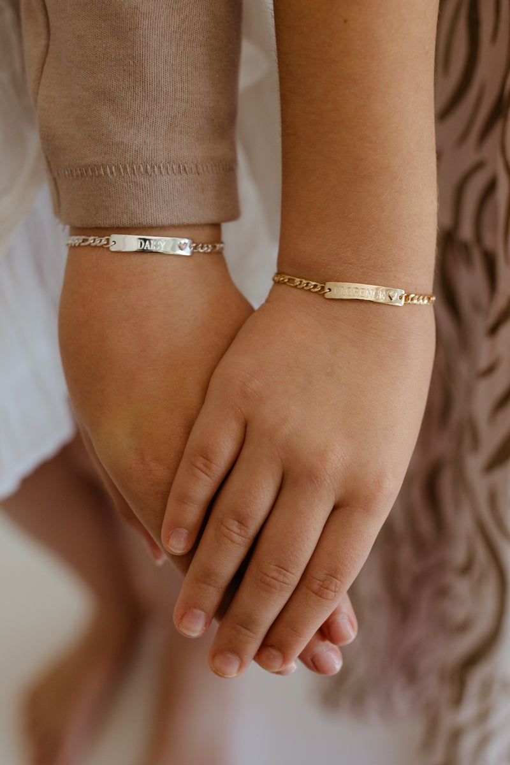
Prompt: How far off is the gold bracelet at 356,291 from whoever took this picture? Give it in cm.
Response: About 23.1 cm

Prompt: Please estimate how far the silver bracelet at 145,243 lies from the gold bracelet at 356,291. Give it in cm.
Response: About 6.2 cm

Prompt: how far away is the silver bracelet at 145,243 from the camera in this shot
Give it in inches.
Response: About 9.5 in

